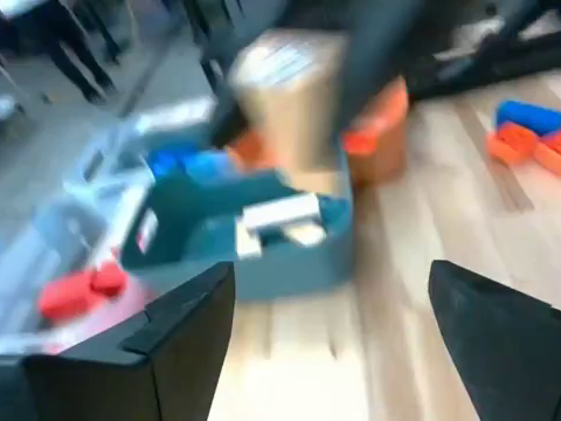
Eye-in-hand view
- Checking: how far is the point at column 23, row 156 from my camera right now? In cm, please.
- 315.7 cm
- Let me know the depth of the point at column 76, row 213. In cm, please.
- 46.8 cm
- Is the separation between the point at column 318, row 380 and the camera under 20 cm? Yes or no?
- no
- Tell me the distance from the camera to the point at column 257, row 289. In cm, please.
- 32.0 cm
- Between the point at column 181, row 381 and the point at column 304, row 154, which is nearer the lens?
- the point at column 181, row 381
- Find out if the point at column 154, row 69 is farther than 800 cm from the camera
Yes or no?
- no
